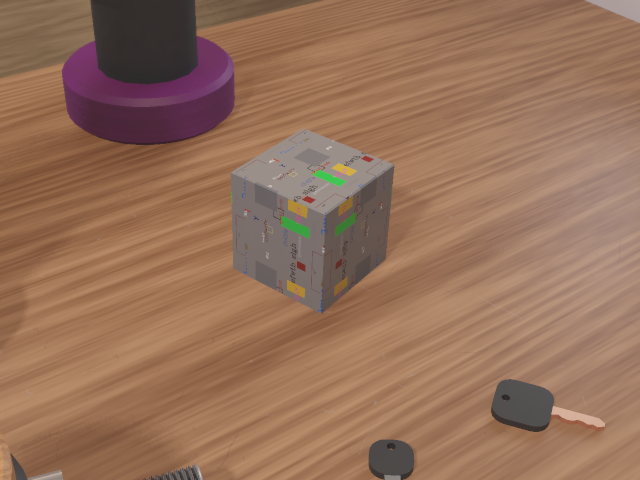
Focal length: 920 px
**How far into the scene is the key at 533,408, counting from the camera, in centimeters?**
43.3cm.

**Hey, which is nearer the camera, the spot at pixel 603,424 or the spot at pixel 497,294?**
The spot at pixel 603,424.

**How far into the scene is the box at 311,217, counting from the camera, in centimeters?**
45.7cm.

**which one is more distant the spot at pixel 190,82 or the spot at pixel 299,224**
The spot at pixel 190,82.

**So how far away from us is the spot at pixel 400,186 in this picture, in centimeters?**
59.3cm.

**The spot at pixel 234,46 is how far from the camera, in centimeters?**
76.0cm.

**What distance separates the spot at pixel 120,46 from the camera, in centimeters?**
60.8cm.

